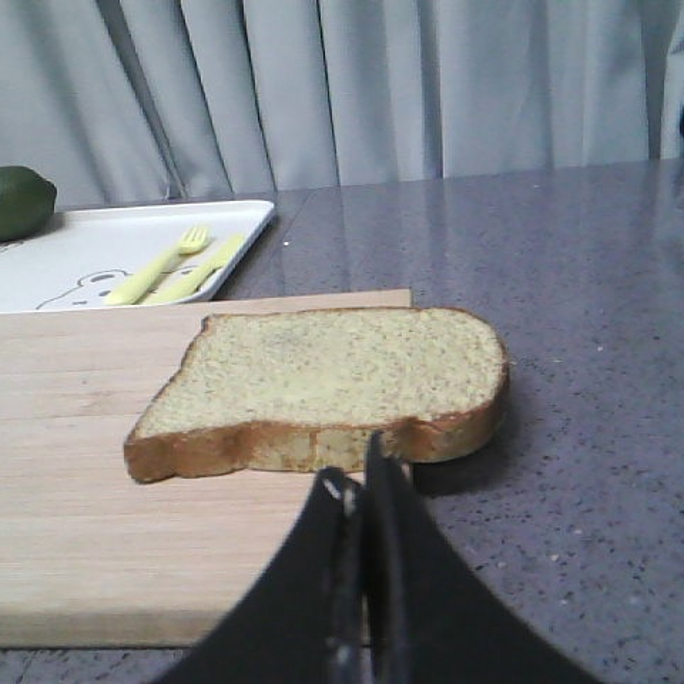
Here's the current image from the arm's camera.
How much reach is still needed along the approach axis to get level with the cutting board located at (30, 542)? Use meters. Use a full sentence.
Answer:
The forward distance from the fingertips along the gripper's axis to the cutting board located at (30, 542) is 0.096 m.
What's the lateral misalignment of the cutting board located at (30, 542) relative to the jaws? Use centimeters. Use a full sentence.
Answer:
Laterally, the cutting board located at (30, 542) lies away from the gripper tips by 10.9 cm to the left.
